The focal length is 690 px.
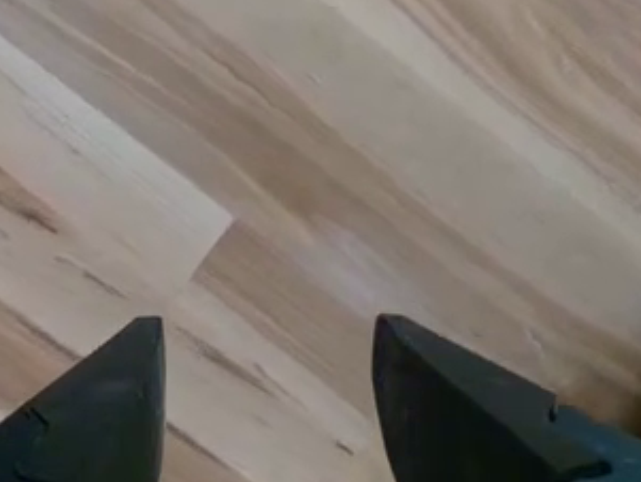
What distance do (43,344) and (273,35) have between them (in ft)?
0.53

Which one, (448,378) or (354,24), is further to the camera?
(354,24)

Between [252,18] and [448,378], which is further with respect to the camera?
[252,18]

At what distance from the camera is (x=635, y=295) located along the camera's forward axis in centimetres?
30.0

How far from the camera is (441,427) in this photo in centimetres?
8.4

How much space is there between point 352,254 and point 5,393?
0.16 m

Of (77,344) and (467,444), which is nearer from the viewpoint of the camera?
(467,444)

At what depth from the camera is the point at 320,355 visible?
0.29m

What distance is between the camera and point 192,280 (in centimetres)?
28.4

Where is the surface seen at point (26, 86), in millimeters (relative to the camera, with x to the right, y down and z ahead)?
(-119, -63, 265)

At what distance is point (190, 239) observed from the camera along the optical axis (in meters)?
0.28

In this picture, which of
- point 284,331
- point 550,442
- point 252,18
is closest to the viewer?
point 550,442

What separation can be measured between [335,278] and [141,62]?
0.12 m

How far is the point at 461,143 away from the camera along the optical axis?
284 millimetres

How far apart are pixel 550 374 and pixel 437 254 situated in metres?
0.07

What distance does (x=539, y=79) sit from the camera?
28.3cm

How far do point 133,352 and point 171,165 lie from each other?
197mm

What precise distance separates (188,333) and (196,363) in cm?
1.4

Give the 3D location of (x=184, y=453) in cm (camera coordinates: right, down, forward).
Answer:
(-6.0, 9.2, 29.6)

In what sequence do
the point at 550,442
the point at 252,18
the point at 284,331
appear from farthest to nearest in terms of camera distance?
the point at 284,331, the point at 252,18, the point at 550,442

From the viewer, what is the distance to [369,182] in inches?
11.17

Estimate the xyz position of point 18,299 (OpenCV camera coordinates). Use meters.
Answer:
(-0.129, 0.025, 0.279)

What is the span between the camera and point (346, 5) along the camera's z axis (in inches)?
10.68
